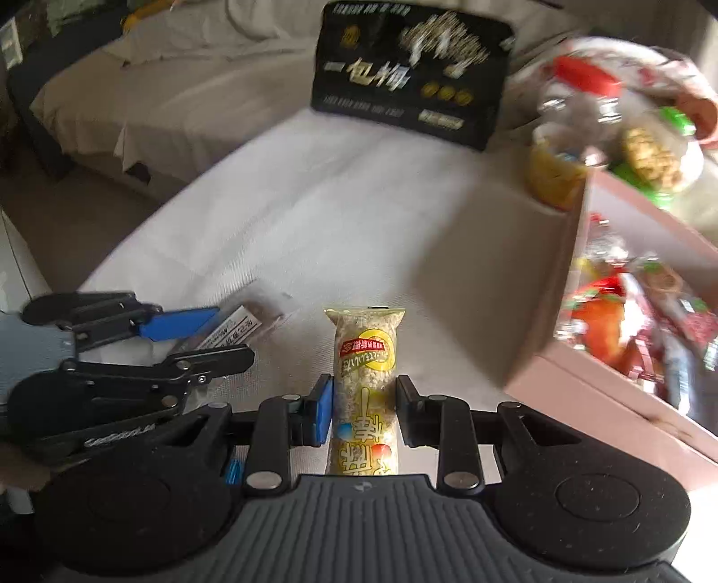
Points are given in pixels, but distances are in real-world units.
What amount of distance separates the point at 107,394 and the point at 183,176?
32.64 inches

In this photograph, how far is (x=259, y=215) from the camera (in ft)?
0.93

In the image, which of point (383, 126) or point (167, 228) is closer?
point (167, 228)

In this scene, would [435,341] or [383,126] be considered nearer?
[435,341]

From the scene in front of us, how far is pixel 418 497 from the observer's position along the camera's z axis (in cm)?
5.2

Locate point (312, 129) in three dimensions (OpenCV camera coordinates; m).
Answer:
(-0.062, -0.214, 0.375)

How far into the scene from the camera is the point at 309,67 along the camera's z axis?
2.334 feet

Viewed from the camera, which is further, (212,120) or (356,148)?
(212,120)

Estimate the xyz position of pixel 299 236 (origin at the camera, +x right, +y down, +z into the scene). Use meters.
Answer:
(-0.051, -0.053, 0.267)

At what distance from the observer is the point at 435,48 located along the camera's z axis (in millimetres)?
293

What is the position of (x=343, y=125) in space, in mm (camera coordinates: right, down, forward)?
(-24, -221, 379)

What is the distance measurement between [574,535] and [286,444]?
0.203 feet

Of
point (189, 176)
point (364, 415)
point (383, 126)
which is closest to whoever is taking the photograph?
point (364, 415)

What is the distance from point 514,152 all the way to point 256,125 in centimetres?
47.1

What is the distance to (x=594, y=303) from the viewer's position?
0.20 meters

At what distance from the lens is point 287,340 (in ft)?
0.70

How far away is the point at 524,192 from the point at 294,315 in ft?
0.85

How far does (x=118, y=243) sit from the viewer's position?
0.98 meters

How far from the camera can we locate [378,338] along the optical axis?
0.14 metres

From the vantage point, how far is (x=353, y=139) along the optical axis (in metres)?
0.36

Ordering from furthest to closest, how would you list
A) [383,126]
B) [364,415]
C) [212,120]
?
1. [212,120]
2. [383,126]
3. [364,415]

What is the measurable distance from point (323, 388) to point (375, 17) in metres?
0.41

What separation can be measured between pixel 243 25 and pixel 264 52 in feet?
0.91
